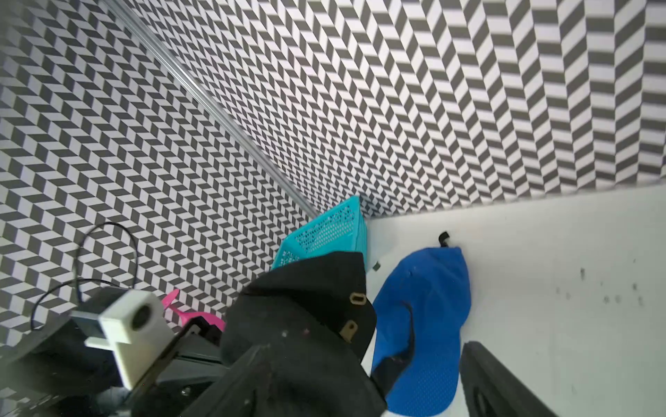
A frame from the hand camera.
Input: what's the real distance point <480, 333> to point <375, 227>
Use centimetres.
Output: About 38.9 centimetres.
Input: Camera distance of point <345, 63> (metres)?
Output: About 0.452 metres.
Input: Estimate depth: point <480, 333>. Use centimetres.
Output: About 36.8 centimetres.
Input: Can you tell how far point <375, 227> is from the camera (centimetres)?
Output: About 71.4 centimetres.
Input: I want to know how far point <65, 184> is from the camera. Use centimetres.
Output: About 53.5 centimetres.
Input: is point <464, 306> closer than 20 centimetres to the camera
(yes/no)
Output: No.
